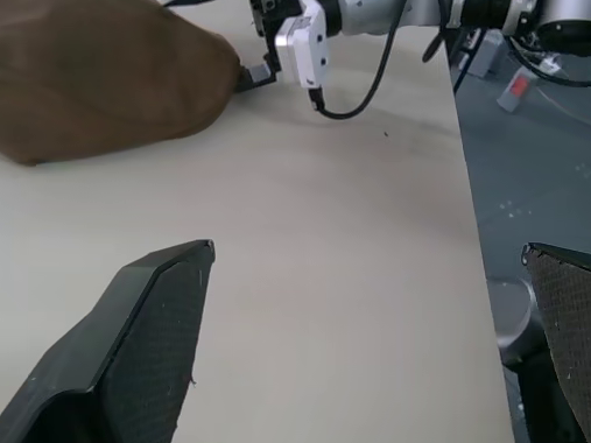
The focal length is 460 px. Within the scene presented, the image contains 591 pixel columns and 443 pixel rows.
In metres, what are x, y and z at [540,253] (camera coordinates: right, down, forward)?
(0.051, 0.007, 0.093)

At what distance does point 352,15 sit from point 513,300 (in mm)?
335

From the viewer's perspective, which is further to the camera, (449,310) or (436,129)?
(436,129)

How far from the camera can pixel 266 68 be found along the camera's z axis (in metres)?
0.430

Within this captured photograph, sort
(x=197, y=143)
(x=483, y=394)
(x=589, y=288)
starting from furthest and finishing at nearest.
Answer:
(x=197, y=143) → (x=483, y=394) → (x=589, y=288)

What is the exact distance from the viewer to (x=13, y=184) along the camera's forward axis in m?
0.340

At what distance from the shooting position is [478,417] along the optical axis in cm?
28.1

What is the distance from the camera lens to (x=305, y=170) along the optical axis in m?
0.393

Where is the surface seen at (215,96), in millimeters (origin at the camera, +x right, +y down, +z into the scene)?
(-67, -106, 392)

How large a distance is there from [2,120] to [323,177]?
23.9 centimetres

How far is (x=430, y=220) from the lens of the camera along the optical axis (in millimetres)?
382

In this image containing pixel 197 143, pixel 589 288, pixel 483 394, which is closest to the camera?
pixel 589 288

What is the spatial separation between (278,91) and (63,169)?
20.4 cm

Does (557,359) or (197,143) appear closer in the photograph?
(557,359)

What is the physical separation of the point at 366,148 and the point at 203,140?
14.5 centimetres

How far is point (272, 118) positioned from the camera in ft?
1.401

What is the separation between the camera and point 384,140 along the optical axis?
17.00 inches

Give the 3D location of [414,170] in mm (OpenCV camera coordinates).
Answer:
(109, -46, 415)

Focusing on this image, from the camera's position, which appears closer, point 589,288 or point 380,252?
point 589,288

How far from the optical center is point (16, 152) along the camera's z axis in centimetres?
34.5

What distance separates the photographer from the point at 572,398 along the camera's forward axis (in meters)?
0.082

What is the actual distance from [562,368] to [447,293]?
262 mm

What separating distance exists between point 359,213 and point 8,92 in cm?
26.8
